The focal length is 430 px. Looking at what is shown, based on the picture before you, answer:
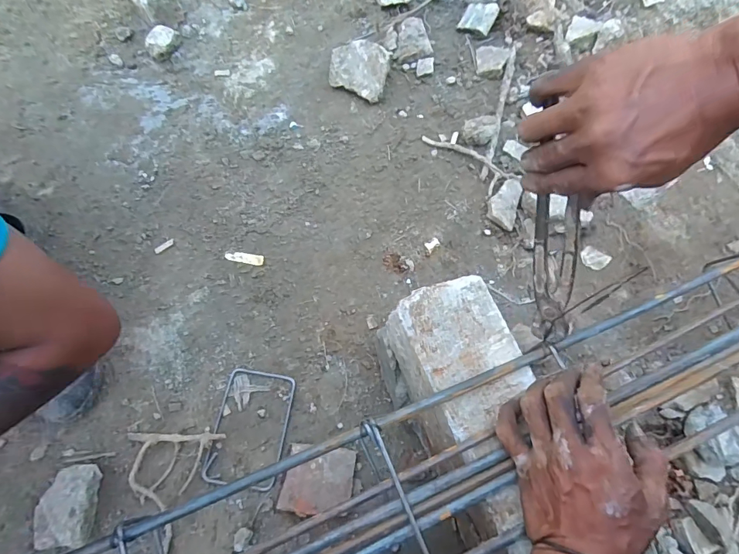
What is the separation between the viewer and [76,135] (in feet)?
2.42

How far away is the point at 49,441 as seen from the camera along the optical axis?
553 mm

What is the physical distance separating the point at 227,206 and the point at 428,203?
1.070ft

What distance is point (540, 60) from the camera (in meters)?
0.82

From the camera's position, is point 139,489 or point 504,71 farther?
point 504,71

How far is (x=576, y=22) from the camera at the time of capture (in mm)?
830

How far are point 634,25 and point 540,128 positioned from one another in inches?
30.11

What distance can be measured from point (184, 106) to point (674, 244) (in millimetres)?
837

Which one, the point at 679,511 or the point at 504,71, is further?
the point at 504,71

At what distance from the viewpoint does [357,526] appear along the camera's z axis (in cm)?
35.5

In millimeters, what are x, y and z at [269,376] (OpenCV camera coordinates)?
(-139, 139, 602)

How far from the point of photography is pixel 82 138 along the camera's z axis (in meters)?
0.74

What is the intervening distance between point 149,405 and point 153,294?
0.514 ft

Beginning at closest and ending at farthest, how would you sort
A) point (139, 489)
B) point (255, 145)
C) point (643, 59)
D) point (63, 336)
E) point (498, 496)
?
point (643, 59) → point (63, 336) → point (498, 496) → point (139, 489) → point (255, 145)

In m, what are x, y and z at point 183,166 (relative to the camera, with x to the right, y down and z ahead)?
(-0.309, -0.183, 0.719)

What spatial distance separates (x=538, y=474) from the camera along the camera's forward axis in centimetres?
35.0

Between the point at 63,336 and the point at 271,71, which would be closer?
the point at 63,336

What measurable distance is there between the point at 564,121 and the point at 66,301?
387 millimetres

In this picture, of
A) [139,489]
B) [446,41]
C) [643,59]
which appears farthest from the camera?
[446,41]

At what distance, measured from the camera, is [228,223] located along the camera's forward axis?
68.6 centimetres

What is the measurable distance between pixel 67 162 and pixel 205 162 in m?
0.23

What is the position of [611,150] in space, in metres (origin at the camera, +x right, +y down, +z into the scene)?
(0.154, -0.081, 0.276)

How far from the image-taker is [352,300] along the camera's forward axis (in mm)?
647
